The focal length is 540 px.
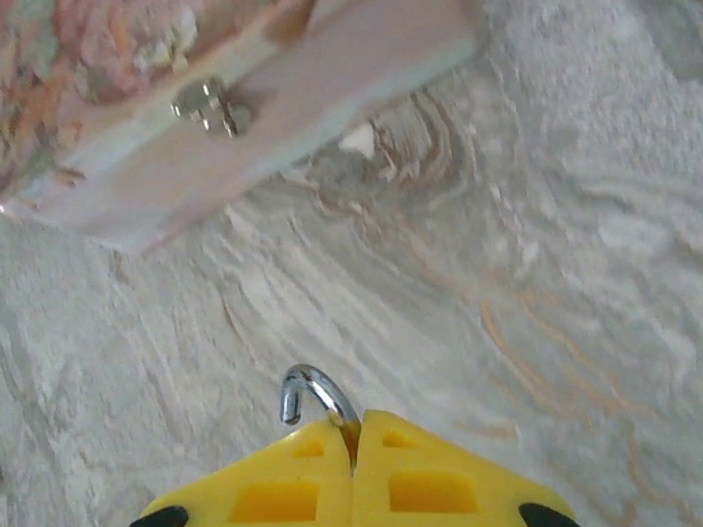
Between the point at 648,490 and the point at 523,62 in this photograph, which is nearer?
the point at 648,490

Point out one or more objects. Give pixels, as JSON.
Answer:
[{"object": "padlock", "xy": [313, 382]}]

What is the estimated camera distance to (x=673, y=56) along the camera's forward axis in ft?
0.696

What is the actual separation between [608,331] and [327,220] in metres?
0.134

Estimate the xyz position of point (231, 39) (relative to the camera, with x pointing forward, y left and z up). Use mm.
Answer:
(205, 47, 88)

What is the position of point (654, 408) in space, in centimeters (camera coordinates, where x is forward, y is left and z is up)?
(18.4, -10.3, -4.9)

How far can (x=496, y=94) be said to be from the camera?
0.798ft

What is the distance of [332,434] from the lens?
8.5cm

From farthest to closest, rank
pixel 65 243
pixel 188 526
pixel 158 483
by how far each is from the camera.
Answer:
pixel 65 243 > pixel 158 483 > pixel 188 526

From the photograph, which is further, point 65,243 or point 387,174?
point 65,243

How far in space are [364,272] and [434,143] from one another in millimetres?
69

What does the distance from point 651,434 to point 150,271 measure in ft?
0.851

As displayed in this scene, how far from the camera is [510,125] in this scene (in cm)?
23.6

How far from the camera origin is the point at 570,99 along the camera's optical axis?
227 millimetres

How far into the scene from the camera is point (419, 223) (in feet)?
0.796

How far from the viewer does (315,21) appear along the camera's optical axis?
0.202 metres

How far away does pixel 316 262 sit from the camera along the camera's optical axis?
0.857ft

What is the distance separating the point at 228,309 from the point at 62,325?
13.0cm
